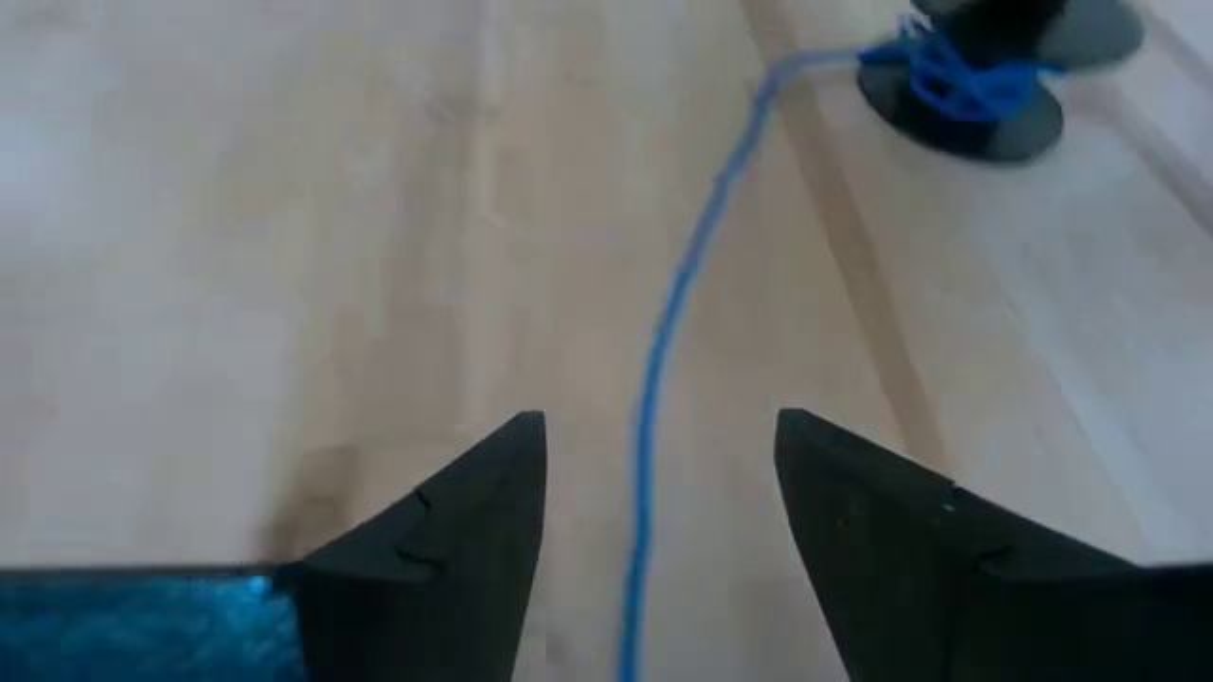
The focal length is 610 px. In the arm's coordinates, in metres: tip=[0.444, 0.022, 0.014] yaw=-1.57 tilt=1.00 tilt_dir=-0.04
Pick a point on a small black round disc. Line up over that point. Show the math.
Small black round disc: pixel (1013, 141)
Where the gripper would land: (653, 480)
Gap right in the picture ≈ 0.119 m
Gap up in the picture ≈ 0.114 m
Picture right, in the arm's axes = (cos(yaw), sin(yaw)) = (cos(-1.57), sin(-1.57)) = (0.001, -1.000)
Picture up, in the arm's axes = (-sin(yaw), cos(yaw)) = (1.000, 0.001)
Move = gap right * picture right + gap up * picture up = 0.119 * (0.001, -1.000) + 0.114 * (1.000, 0.001) = (0.114, -0.119) m
Target = tip + move = (0.444, 0.022) + (0.114, -0.119) = (0.558, -0.097) m
Length of the move = sqrt(0.114^2 + (-0.119)^2) = 0.165 m
Lined up already (within 0.02 m)? 0.165 >= 0.02, so no
